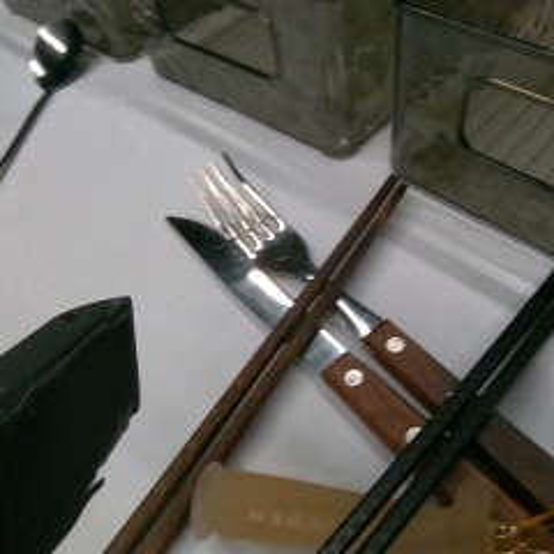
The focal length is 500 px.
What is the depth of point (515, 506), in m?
0.14
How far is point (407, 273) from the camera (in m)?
0.20
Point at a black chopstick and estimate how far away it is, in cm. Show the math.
Position in the image: (467, 409)
Endpoints: (443, 404), (476, 432)
Size in pixels = sqrt((476 - 443)^2 + (432 - 404)^2) = 43 px
Actual size ≈ 1.3 cm
Depth = focal length * actual size / size in pixels = 500 * 1.3 / 43 = 15.1 cm
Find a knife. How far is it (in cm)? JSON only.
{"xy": [379, 407], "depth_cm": 15.7}
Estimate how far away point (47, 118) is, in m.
0.28
